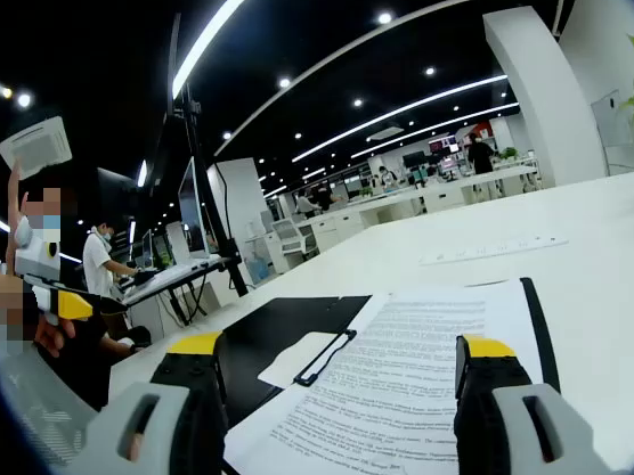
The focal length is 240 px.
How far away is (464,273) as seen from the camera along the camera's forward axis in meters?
0.443

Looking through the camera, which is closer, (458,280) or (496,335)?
(496,335)

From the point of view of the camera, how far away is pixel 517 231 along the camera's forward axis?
0.430 meters

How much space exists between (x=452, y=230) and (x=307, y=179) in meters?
5.609

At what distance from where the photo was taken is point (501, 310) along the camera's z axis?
0.276 m

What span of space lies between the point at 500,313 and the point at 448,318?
96 millimetres

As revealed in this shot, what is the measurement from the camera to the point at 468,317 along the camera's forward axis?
0.320m

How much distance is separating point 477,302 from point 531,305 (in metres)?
0.109

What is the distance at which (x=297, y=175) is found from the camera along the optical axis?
238.54 inches

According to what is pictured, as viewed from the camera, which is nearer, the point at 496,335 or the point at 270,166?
the point at 496,335

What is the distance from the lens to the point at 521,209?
50.4cm

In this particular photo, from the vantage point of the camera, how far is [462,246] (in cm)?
56.8

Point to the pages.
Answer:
[419,378]

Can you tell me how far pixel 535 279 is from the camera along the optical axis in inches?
10.53

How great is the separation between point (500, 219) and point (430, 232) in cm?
31.7

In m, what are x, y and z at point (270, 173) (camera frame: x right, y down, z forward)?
(-1.217, -1.654, 6.054)

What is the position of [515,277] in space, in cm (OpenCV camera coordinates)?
(34.5, 7.2, 31.1)

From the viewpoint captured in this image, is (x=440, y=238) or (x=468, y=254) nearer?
(x=468, y=254)
